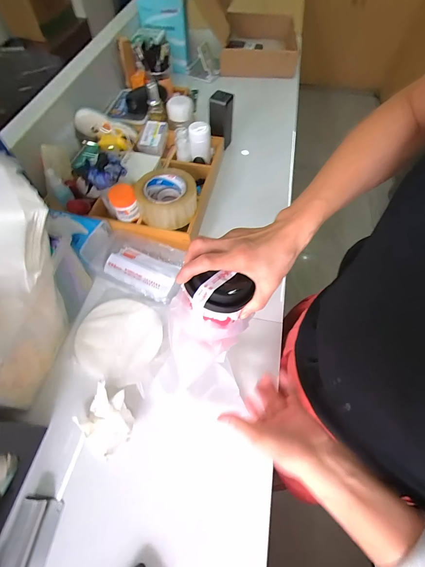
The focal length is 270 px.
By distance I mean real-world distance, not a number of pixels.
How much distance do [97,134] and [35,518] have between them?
0.737 metres

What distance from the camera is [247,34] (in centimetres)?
103.2

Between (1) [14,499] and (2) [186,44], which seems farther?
(2) [186,44]

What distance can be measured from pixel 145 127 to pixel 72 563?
0.828m

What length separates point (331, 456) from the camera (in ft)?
0.895

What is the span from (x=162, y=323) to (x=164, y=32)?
951 millimetres

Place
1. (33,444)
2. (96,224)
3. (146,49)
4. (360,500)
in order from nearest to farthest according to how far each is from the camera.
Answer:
(360,500) → (33,444) → (96,224) → (146,49)

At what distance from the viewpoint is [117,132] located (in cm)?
66.2

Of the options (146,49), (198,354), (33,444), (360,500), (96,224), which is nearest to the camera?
(360,500)

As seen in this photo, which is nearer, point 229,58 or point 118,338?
point 118,338

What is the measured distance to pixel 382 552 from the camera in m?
0.228

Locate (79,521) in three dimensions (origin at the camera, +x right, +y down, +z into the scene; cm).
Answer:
(-17.9, 31.8, 36.4)

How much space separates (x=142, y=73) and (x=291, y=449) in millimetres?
962

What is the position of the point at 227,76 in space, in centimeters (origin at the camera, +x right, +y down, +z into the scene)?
(5.5, -73.9, 96.9)

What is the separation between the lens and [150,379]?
45.1 centimetres

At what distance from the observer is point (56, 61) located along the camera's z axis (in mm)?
1357

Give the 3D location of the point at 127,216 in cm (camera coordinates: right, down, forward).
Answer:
(-17.2, -13.5, 54.8)

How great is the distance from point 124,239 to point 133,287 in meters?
0.116

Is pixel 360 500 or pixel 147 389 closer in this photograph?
pixel 360 500

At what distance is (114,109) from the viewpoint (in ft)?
2.546

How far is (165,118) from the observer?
0.743m

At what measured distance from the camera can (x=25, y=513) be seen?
363 mm

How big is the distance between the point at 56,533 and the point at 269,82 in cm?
126.5
